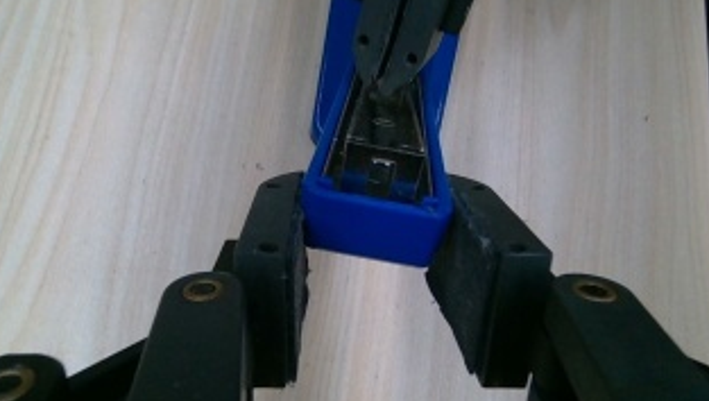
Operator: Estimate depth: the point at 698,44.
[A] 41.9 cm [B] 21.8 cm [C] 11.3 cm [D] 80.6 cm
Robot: [B]
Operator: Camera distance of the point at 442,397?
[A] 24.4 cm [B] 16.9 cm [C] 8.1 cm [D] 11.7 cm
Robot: [B]
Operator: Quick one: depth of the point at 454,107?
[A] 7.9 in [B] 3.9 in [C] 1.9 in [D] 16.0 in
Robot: [A]
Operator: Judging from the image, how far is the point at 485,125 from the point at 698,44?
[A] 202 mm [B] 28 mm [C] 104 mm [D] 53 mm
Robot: [C]
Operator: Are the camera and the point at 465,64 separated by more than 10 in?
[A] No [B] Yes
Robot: [A]
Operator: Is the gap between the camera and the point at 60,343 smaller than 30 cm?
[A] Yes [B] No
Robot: [A]
